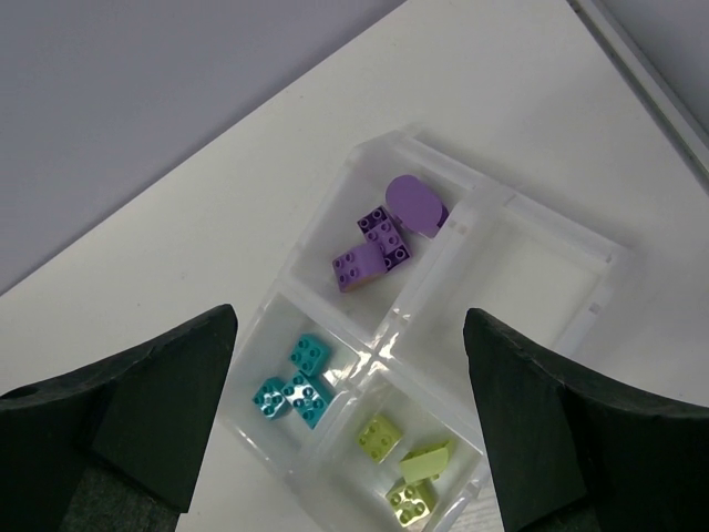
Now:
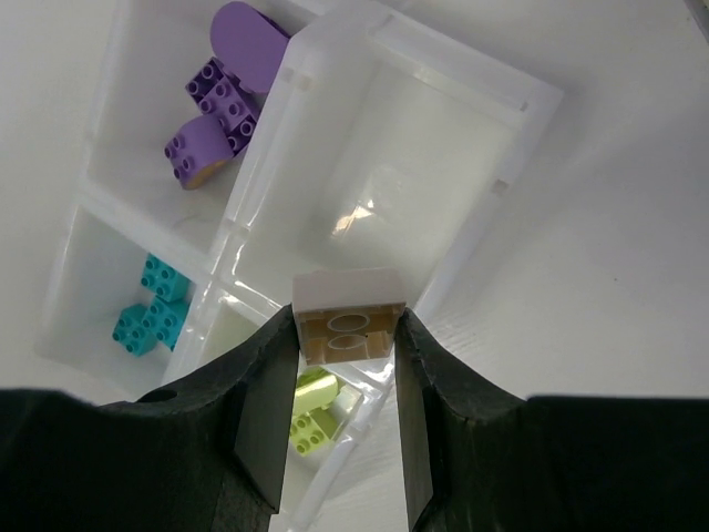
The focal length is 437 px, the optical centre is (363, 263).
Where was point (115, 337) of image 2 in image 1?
[256, 400]
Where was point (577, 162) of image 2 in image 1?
[645, 302]
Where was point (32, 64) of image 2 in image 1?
[241, 196]
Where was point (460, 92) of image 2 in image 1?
[560, 246]
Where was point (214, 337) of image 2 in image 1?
[364, 399]
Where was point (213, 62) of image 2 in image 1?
[381, 208]
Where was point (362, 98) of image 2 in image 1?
[485, 242]
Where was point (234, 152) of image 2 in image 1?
[387, 268]
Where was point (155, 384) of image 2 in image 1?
[275, 445]
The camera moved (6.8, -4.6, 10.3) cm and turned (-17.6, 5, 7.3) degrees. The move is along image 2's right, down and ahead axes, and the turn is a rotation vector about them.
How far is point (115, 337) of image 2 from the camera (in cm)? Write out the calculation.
Same point in image 1: (256, 400)
Lens distortion: small
Corrected for the turn = (256, 400) rotated by (17.6, -5, -7.3) degrees = (231, 278)
Disparity in x = 231 - 115 = 116 px
Pixels from centre = 231 - 363 = -132 px
Depth = (focal length · move right - pixels from centre · move ahead) / disparity = (437 · 6.8 - (-132) · 10.3) / 116 = (2971.6 - (-1359.6)) / 116 = 4331.2 / 116 = 37.3 cm
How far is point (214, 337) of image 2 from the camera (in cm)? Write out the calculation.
Same point in image 1: (364, 399)
Lens distortion: small
Corrected for the turn = (364, 399) rotated by (17.6, -5, -7.3) degrees = (335, 262)
Disparity in x = 335 - 214 = 121 px
Pixels from centre = 335 - 363 = -28 px
Depth = (focal length · move right - pixels from centre · move ahead) / disparity = (437 · 6.8 - (-28) · 10.3) / 121 = (2971.6 - (-288.4)) / 121 = 3260 / 121 = 26.9 cm
